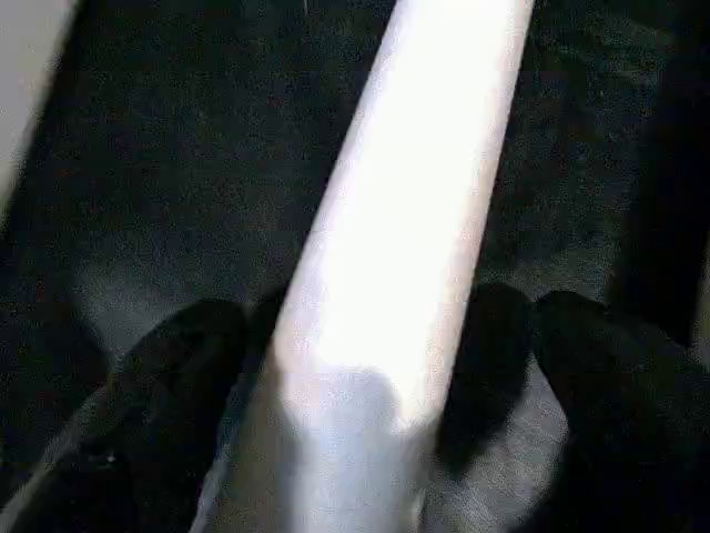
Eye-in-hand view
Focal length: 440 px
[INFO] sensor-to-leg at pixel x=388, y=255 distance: 8.7 cm
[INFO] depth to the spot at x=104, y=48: 14.4 cm
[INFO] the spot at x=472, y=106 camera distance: 9.7 cm
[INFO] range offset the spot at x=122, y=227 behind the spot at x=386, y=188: 4.3 cm
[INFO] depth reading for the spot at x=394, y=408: 8.1 cm
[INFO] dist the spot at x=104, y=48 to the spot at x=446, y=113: 12.1 cm
